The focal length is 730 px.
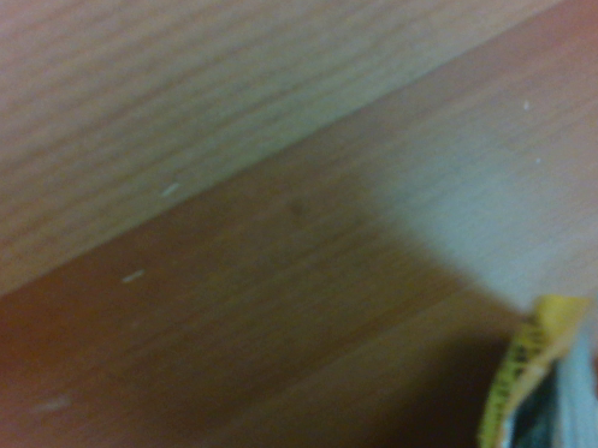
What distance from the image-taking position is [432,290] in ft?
0.514

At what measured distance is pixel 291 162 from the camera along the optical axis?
5.57 inches

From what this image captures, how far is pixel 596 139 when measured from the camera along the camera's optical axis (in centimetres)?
15.9

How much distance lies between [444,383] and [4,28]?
114 mm

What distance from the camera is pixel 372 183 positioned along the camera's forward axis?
0.483 feet

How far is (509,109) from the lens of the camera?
15.2 centimetres

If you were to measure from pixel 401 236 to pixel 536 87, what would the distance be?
4.2cm

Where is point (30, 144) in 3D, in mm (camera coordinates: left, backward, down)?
(47, -128, -14)

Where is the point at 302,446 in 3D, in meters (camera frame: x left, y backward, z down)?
(-0.001, -0.157, 0.048)

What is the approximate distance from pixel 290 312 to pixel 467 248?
4.1cm

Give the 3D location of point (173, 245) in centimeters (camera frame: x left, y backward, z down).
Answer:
(2.4, -13.9, 0.4)

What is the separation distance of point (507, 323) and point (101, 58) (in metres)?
0.102

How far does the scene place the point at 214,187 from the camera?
0.139 meters

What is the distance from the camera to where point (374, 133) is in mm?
145

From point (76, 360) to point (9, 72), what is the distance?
0.178 ft

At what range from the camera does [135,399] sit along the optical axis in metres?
0.144

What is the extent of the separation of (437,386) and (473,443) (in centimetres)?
1.8

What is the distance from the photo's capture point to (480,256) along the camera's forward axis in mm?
158
